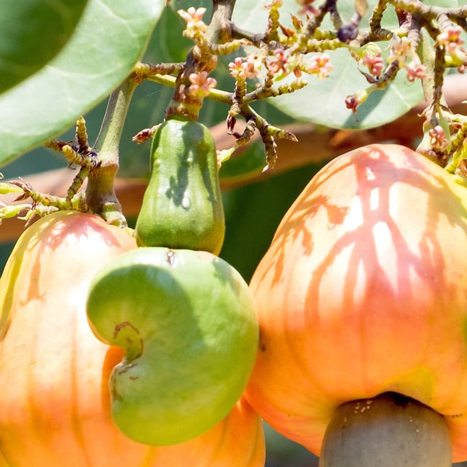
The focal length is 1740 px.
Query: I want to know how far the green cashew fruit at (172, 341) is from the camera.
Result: 35 cm.
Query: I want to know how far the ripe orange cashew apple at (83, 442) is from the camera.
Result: 37 cm.
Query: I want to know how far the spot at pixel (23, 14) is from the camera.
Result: 34 cm.
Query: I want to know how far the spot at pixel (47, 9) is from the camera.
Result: 34 cm.
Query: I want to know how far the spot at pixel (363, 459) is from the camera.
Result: 38 cm.
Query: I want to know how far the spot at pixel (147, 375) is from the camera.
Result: 35 cm.
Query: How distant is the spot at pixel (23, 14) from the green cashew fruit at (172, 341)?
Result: 7 cm.
